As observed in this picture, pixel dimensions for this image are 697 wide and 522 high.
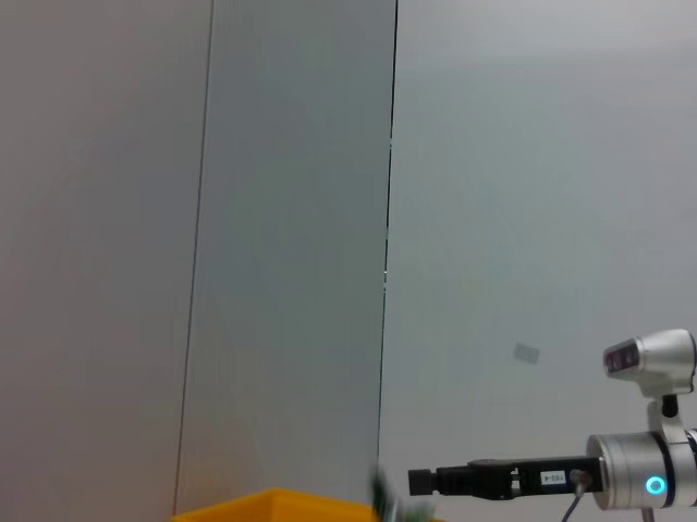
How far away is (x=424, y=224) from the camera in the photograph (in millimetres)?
927

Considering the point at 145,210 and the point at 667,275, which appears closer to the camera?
the point at 145,210

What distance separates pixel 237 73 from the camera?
0.65 m

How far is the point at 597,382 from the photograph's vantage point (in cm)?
81.6

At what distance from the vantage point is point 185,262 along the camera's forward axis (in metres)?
0.58

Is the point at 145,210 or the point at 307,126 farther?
the point at 307,126

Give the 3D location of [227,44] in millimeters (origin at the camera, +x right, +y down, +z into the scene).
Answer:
(-108, -208, 631)

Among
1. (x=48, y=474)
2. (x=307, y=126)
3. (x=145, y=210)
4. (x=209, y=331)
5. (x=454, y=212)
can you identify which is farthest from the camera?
(x=454, y=212)

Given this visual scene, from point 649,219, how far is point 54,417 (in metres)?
0.69

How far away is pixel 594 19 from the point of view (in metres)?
0.86

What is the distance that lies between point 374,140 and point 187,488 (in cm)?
52.9

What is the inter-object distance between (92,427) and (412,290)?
52.4 centimetres

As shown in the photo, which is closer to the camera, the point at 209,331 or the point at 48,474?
the point at 48,474

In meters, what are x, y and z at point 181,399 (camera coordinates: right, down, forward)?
(-0.138, 0.118, 0.576)

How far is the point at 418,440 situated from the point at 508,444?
11.9 centimetres

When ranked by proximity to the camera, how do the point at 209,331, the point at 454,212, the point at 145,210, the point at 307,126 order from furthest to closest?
the point at 454,212, the point at 307,126, the point at 209,331, the point at 145,210

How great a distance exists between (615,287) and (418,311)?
0.827ft

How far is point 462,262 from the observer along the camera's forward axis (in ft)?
2.95

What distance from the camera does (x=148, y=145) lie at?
54.0cm

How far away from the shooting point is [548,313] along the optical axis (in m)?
0.85

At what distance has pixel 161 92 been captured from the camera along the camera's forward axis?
0.55 m

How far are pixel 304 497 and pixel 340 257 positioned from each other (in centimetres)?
30.9

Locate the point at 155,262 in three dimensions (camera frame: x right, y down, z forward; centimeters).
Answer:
(-15.3, -0.1, 54.7)
